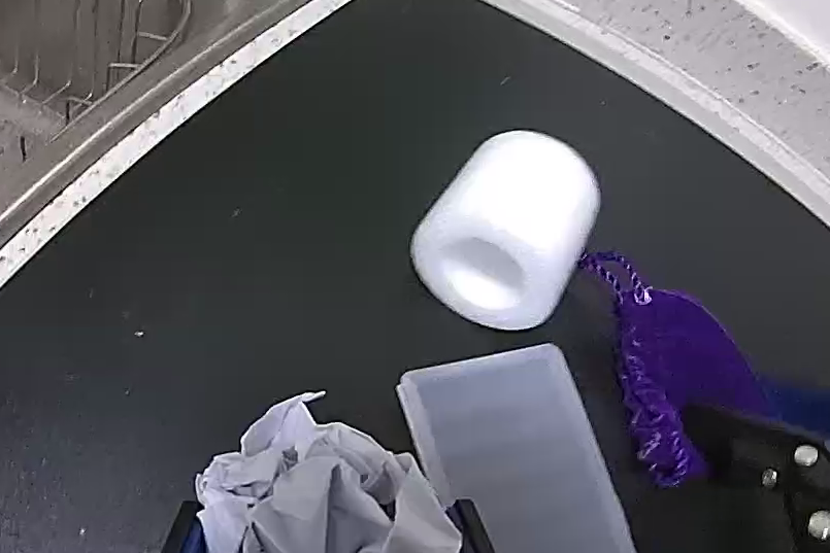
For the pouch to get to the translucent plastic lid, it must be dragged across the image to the left.
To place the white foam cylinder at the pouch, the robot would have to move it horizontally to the right in the image.
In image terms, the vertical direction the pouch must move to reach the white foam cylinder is up.
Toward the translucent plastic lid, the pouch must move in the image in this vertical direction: down.
